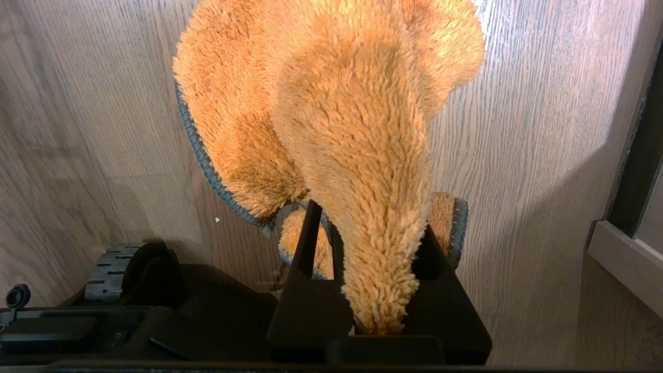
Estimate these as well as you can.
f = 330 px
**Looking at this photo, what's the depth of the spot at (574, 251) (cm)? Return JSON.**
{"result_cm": 49.5}

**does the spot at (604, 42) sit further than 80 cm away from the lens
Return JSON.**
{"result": false}

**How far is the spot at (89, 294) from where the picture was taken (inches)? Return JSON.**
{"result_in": 17.0}

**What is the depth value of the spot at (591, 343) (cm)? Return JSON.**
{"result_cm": 56.8}

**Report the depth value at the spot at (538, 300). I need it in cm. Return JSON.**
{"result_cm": 53.9}

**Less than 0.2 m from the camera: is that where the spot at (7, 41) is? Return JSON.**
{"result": false}

